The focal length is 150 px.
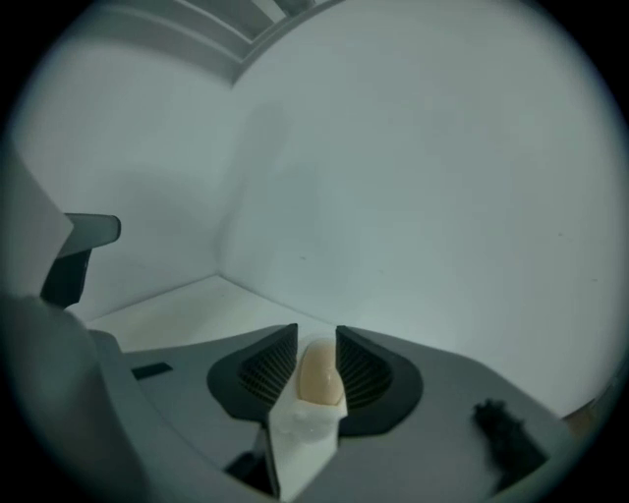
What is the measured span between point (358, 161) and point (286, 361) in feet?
1.023

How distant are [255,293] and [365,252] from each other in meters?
0.357

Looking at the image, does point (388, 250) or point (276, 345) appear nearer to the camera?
point (276, 345)

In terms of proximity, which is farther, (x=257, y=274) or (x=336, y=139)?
(x=257, y=274)

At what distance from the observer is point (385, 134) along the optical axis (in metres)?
0.219

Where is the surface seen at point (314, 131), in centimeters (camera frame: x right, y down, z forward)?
(0.0, -26.3, 27.5)

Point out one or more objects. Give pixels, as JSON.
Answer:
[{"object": "soap dish", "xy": [306, 433]}]

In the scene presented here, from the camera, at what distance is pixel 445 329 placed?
0.230m

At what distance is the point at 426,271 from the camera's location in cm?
23.5

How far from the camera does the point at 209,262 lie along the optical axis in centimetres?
51.3

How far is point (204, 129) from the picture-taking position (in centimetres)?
38.2

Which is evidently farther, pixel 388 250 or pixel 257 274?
pixel 257 274

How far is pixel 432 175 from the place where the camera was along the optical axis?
0.200 metres

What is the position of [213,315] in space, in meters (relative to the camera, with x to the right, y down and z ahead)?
(-0.253, 0.163, 0.312)

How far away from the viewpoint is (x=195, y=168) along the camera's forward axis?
402 millimetres

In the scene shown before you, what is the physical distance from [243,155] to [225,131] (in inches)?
7.41

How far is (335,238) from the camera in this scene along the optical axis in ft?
0.986

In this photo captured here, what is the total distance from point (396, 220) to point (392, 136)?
16.0 centimetres
